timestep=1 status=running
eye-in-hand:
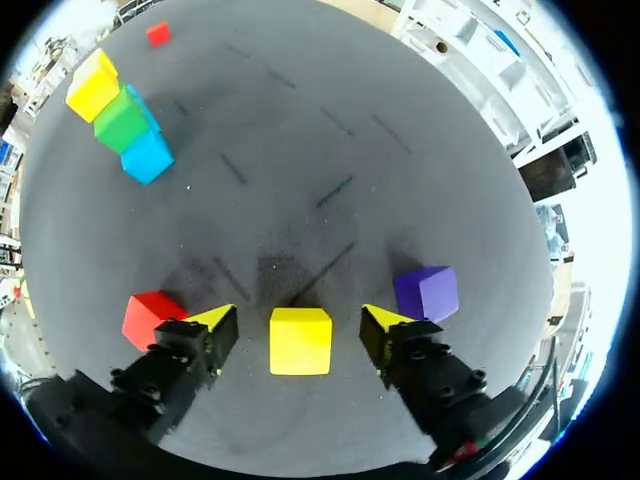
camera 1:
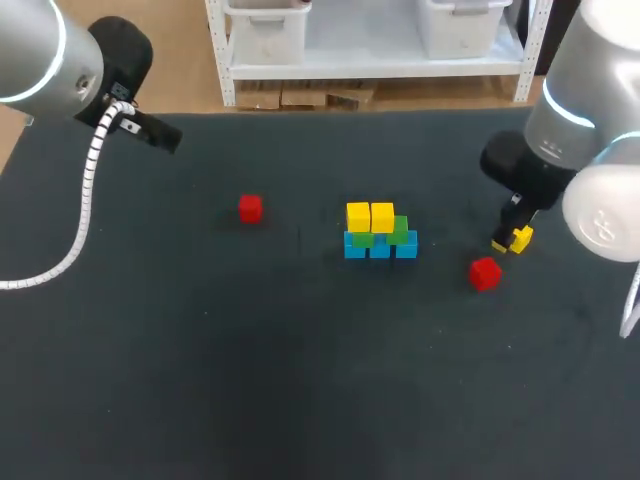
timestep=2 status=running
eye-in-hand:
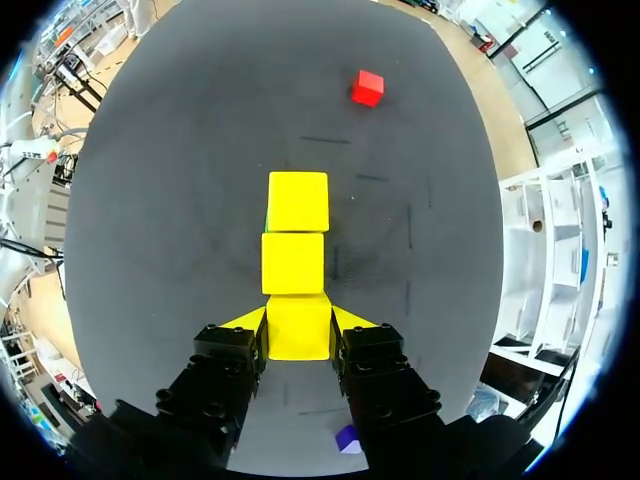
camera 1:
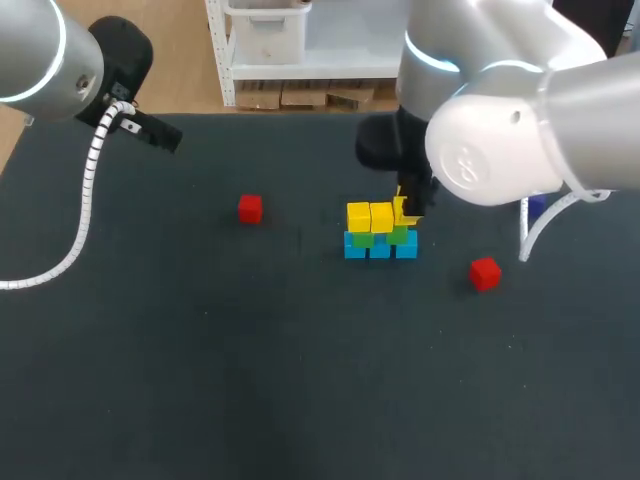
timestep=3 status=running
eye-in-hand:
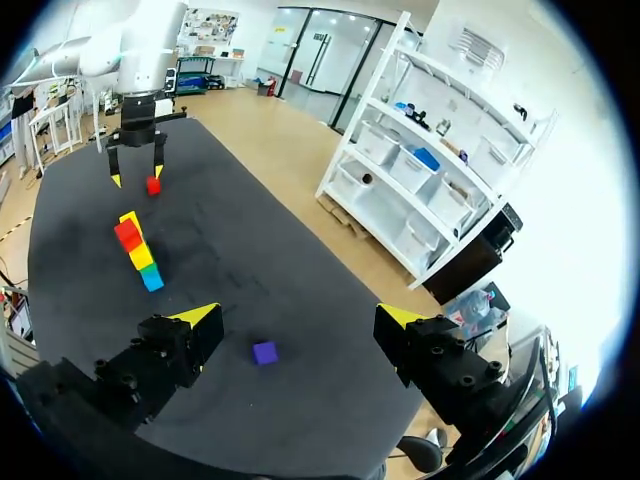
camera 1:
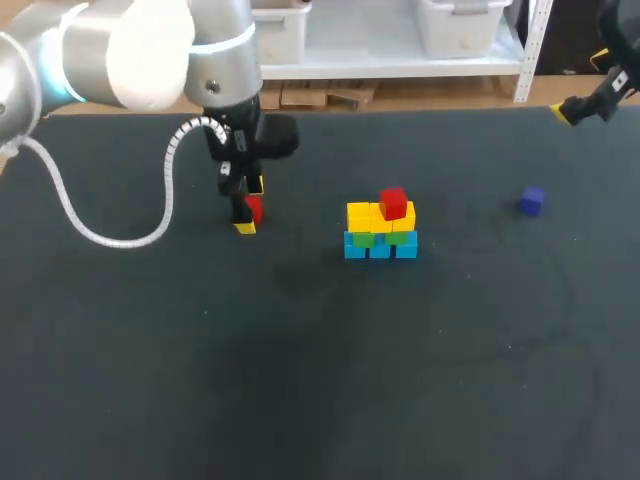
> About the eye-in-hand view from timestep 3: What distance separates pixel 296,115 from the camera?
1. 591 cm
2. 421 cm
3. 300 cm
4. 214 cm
3
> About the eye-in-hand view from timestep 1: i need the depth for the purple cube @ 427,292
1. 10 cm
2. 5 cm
1
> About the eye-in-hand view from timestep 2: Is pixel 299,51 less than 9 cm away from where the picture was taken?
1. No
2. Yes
1
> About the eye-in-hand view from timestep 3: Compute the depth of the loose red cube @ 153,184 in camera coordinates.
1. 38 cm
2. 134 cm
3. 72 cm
1
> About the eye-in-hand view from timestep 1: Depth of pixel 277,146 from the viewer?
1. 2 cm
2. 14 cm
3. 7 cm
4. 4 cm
2
